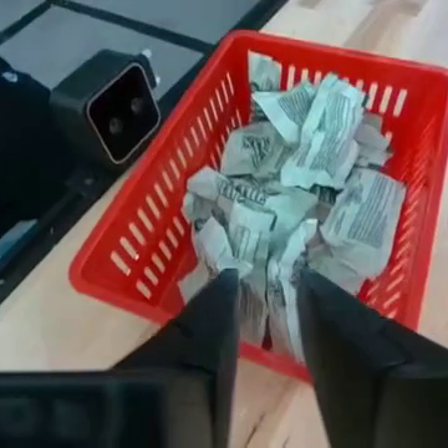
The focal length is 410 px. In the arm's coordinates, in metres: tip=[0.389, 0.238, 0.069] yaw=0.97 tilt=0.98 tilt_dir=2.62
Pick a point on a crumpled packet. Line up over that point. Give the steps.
Crumpled packet: pixel (284, 295)
Spot straight below the gripper: (282, 345)
Error right in the picture ≈ 0.002 m
Error up in the picture ≈ 0.016 m
Picture right, in the arm's axes = (cos(yaw), sin(yaw)) = (cos(0.97), sin(0.97)) = (0.565, 0.825)
Picture up, in the arm's axes = (-sin(yaw), cos(yaw)) = (-0.825, 0.565)
Move = error right · picture right + error up · picture up = 0.002 · (0.565, 0.825) + 0.016 · (-0.825, 0.565) = (-0.012, 0.011) m
Target = tip + move = (0.389, 0.238) + (-0.012, 0.011) = (0.377, 0.249) m
Length of the move = √((-0.012)² + 0.011²) = 0.016 m
Lined up already (within 0.02 m)? 0.016 < 0.02, so yes
